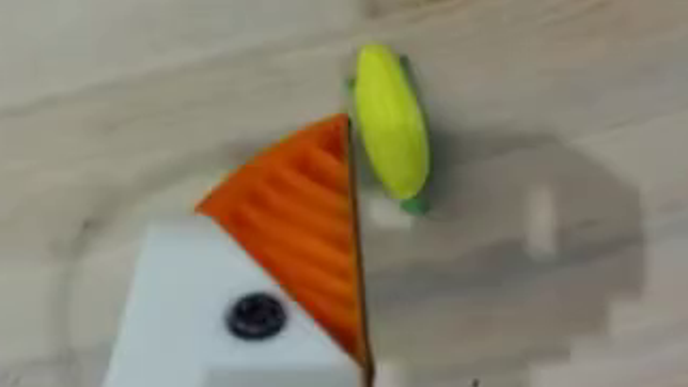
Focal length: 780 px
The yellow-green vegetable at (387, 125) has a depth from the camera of 15.7 in.
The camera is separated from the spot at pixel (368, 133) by 16.0 in.
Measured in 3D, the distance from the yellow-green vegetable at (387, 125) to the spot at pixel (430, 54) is 2.3 in.
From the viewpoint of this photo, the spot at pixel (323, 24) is 17.0 in away.
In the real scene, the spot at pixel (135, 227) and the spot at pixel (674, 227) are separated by 11.4 in, point to point.
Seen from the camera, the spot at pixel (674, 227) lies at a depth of 16.4 in.
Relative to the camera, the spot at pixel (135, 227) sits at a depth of 16.7 in.
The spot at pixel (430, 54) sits 16.9 in from the camera.
